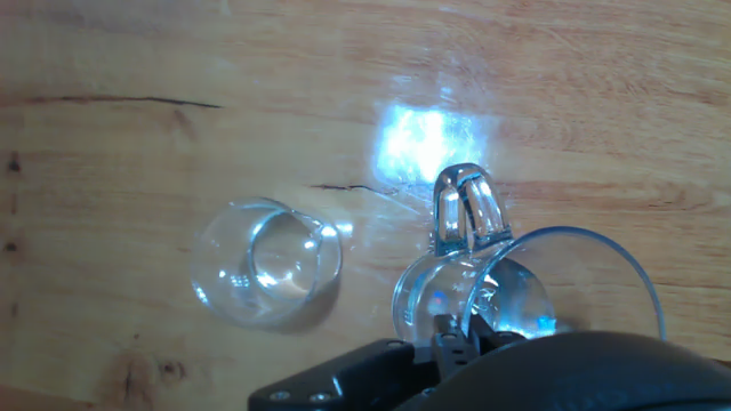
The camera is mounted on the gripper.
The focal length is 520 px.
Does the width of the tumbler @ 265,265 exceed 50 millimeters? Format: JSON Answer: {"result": true}
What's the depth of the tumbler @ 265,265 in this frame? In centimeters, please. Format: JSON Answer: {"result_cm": 45.4}
